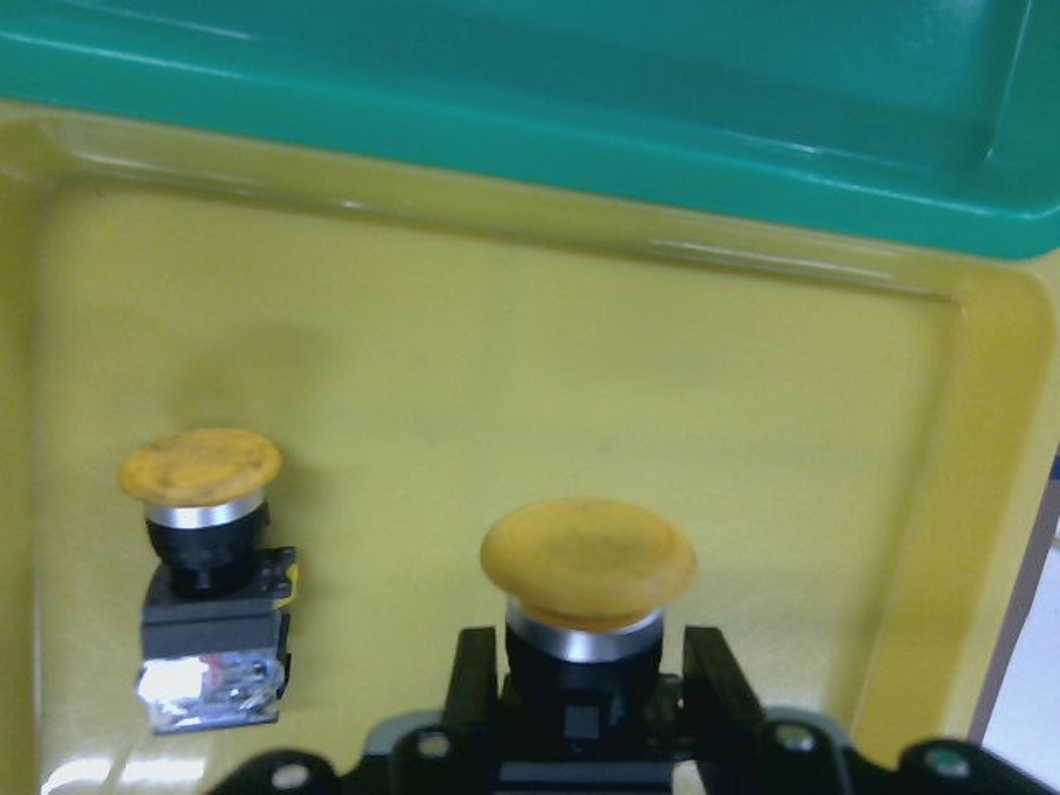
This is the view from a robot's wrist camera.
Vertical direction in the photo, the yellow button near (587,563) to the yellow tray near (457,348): up.
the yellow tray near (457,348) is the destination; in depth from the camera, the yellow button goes farther
